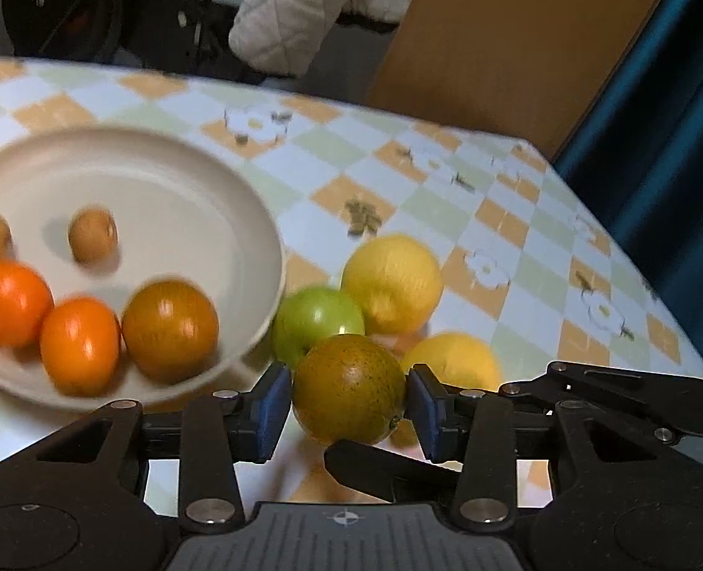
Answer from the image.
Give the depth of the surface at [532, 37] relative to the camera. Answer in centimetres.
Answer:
55.7 cm
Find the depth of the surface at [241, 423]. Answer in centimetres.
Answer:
10.2 cm
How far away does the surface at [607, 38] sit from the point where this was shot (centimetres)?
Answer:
53.0 cm
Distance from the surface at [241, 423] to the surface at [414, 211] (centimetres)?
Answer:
30.4 cm
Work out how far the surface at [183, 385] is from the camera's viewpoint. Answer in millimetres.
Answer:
177 mm
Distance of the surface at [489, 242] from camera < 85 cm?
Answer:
yes
